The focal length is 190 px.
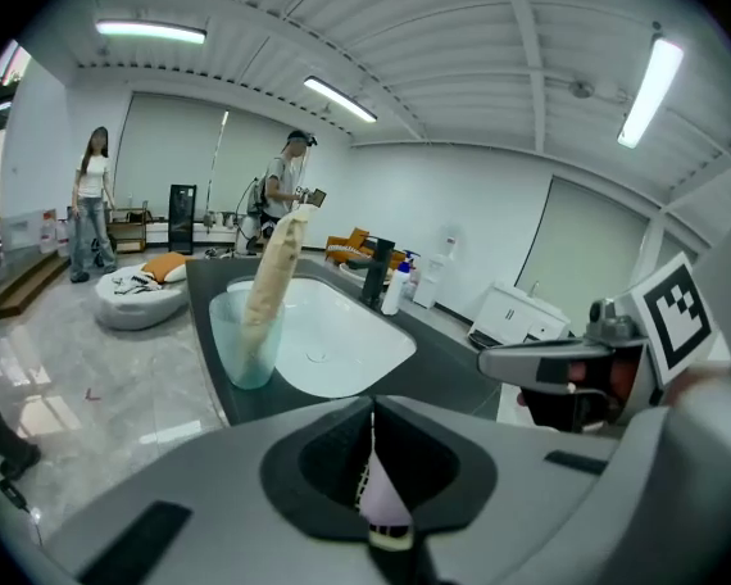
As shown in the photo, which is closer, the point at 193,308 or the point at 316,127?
the point at 193,308

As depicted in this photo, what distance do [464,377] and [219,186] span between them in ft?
13.37

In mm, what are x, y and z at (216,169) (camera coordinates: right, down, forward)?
(-2489, -2077, 2497)

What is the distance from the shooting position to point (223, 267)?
50.0 centimetres

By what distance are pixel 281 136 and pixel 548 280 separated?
494.3 cm

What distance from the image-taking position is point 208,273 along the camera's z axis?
432 millimetres

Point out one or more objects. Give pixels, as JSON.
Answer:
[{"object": "soap", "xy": [381, 495]}]

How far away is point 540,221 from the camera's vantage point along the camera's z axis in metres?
1.99

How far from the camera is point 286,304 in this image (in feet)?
1.78

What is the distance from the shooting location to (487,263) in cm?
247.0

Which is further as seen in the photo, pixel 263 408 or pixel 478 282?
pixel 478 282

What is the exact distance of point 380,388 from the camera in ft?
0.81

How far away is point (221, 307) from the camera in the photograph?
0.579ft

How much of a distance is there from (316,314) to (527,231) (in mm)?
2934

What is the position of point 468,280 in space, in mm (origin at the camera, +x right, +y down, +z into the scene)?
(1525, -194, 2654)

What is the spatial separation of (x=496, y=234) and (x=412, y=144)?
2207 millimetres

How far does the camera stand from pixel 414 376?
287 millimetres

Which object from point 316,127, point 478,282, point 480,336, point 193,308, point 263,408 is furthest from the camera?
point 316,127
